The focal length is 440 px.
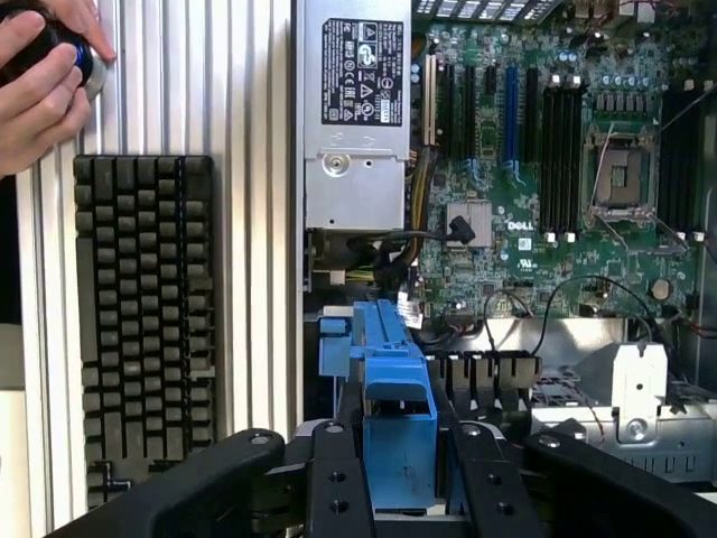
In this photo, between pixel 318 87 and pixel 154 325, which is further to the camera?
pixel 154 325

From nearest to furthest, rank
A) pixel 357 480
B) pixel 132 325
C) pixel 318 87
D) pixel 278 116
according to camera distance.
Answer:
pixel 357 480 → pixel 318 87 → pixel 132 325 → pixel 278 116

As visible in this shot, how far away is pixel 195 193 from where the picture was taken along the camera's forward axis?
0.409 m

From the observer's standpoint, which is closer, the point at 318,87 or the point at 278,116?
the point at 318,87

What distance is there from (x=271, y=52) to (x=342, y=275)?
0.804 ft

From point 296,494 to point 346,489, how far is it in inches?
0.94

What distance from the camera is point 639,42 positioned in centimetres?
43.5

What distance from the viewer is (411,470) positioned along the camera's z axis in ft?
0.380

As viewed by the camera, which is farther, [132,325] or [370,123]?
[132,325]

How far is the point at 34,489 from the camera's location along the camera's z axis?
445 mm

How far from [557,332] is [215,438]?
365mm

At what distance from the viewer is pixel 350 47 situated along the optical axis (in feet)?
0.886

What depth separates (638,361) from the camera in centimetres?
37.1

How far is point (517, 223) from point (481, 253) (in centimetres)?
4.8

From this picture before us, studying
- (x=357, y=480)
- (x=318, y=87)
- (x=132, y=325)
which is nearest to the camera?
(x=357, y=480)

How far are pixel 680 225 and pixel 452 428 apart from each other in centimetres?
46.1

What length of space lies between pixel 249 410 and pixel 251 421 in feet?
0.039

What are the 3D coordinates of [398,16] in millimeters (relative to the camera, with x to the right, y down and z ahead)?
(25, -160, 271)

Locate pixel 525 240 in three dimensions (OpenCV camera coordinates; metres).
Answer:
(0.168, -0.033, 0.441)

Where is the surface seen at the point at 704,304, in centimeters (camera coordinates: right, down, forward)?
(35.7, 3.1, 45.0)

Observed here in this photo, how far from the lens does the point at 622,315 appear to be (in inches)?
17.93

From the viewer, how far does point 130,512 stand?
0.076 meters

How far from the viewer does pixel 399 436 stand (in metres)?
0.115
